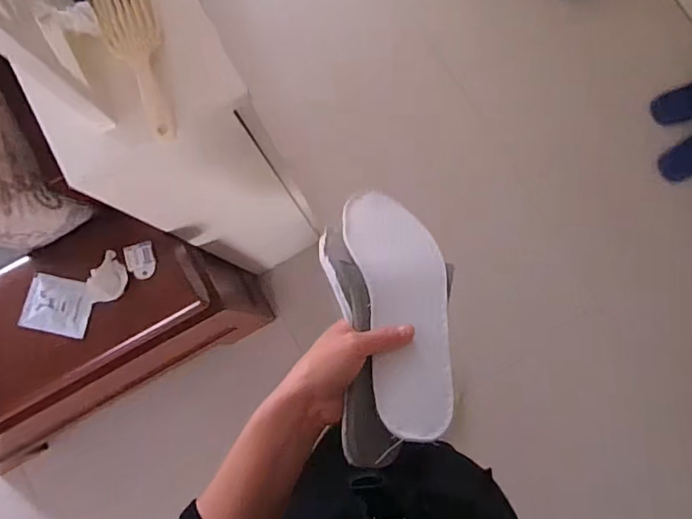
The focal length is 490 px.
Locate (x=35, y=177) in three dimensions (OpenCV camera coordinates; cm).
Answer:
(-48.3, -12.9, 81.7)

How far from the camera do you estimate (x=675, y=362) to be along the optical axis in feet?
5.383

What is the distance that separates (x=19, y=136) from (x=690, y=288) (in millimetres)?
1826

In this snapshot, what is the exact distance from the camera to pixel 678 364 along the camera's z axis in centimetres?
163.3

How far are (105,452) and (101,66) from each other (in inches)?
49.06

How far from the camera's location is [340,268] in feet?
1.479

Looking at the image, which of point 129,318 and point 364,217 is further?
point 129,318

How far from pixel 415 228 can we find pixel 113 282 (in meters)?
0.578

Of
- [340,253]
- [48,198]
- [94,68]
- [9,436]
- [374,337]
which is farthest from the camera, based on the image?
[9,436]

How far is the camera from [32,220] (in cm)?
80.3

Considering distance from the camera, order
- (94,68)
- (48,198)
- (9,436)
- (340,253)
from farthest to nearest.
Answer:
(9,436), (48,198), (94,68), (340,253)

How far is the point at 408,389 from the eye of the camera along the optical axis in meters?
0.401

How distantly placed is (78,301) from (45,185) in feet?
0.643

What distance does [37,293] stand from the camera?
87.6 centimetres

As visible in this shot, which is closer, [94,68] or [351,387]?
[351,387]

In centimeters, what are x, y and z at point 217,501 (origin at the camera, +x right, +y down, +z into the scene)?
(-9.5, 18.2, 38.4)

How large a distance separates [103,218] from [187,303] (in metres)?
0.199

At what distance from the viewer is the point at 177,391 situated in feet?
5.012

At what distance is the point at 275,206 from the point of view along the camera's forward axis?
1.386m

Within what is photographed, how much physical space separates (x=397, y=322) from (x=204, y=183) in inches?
28.90

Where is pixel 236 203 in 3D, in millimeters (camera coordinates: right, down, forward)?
(-278, -145, 1306)

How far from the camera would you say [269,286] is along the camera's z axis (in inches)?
56.84

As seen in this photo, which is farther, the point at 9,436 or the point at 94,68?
the point at 9,436
